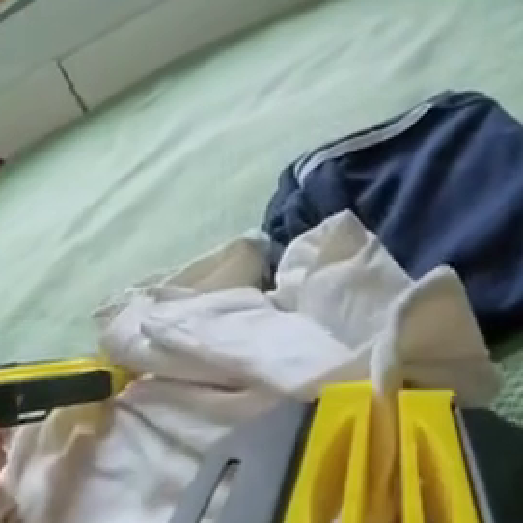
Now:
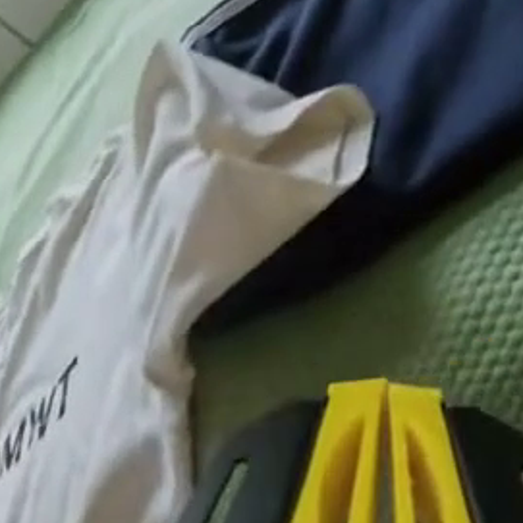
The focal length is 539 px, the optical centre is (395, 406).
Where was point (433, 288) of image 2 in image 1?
[507, 383]
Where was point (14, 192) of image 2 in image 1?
[64, 236]
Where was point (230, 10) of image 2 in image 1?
[352, 145]
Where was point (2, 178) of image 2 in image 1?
[48, 221]
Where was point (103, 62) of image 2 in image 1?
[179, 150]
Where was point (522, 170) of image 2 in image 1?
out of view
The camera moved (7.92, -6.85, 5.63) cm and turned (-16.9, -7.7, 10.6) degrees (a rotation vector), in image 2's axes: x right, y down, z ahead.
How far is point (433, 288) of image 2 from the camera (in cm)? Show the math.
Same point in image 1: (507, 383)
Lens distortion: small
With the camera's turn undone = (507, 383) rotated by (16.9, 7.7, -10.6) degrees = (573, 183)
Disparity in x = 573 − 433 = 140 px
Pixels from centre = 573 − 395 = 178 px
Depth = (focal length × move right − pixels from centre × move ahead) / disparity = (539 × 7.92 − 178 × 5.63) / 140 = (4268.88 − 1002.14) / 140 = 3266.74 / 140 = 23.3 cm
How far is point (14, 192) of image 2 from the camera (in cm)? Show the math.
Same point in image 1: (64, 236)
Lens distortion: too large to triangulate
Depth by eye ≈ 63.1 cm
